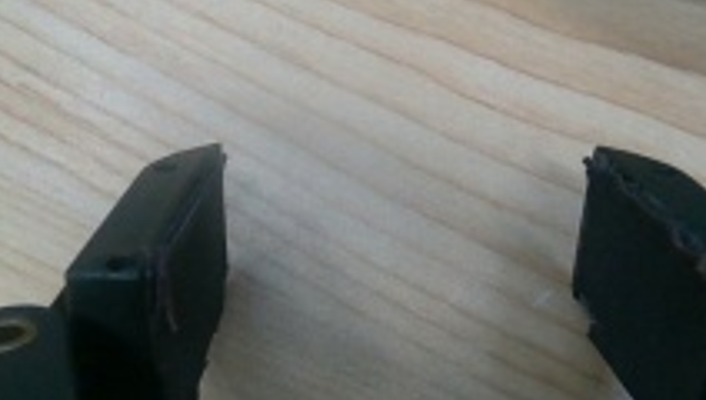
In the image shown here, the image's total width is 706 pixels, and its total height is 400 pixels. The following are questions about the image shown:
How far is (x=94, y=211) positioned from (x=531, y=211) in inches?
2.75

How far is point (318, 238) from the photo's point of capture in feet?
0.374

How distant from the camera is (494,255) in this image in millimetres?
114

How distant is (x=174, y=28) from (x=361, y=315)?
0.065 meters

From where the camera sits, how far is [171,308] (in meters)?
0.071

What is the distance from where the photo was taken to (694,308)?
71mm

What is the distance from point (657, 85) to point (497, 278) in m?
0.049

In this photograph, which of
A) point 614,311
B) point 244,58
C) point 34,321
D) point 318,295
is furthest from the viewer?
point 244,58

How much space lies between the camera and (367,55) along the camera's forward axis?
0.131 meters

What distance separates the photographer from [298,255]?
0.370 ft

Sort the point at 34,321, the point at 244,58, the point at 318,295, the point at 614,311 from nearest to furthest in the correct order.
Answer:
1. the point at 34,321
2. the point at 614,311
3. the point at 318,295
4. the point at 244,58

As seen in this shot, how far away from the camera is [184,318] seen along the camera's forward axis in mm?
75

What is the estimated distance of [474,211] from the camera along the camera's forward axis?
0.384 ft

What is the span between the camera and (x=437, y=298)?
0.110 meters

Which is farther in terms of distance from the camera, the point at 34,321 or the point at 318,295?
the point at 318,295

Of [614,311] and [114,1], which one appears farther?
[114,1]

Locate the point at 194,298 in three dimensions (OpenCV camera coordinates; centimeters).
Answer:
(-1.7, 1.1, 7.9)

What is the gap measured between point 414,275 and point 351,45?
0.150 ft

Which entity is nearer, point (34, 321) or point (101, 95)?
point (34, 321)

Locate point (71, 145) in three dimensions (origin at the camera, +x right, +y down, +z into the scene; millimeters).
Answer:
(-48, -9, 121)

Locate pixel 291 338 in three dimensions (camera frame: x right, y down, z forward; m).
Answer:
(-0.009, 0.020, 0.107)

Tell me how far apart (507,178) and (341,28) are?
1.65 inches

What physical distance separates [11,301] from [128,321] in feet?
0.170
